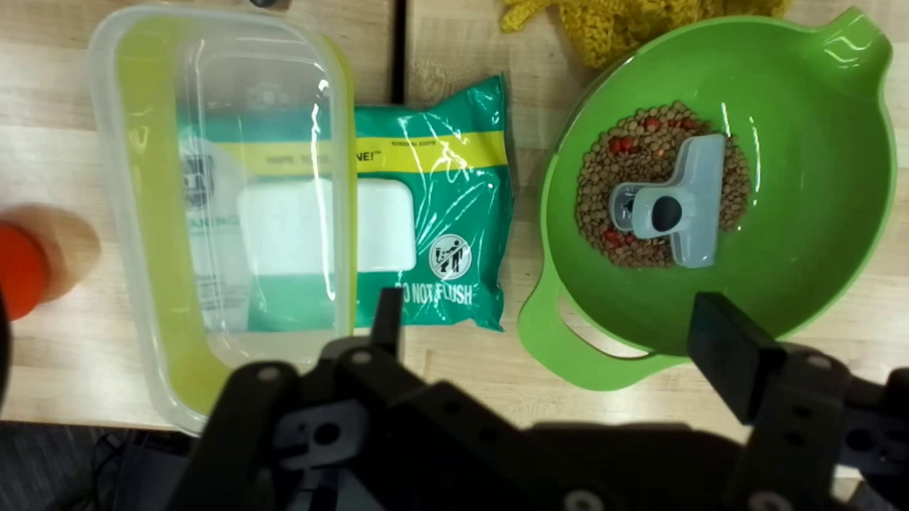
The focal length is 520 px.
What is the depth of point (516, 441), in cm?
8.3
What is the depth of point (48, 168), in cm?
36.1
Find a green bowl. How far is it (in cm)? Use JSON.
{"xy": [810, 169], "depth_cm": 32.3}
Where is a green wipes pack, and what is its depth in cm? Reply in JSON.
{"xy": [455, 213], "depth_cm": 33.4}
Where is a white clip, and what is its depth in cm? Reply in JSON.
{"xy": [699, 206], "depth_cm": 33.8}
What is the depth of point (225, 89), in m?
0.295
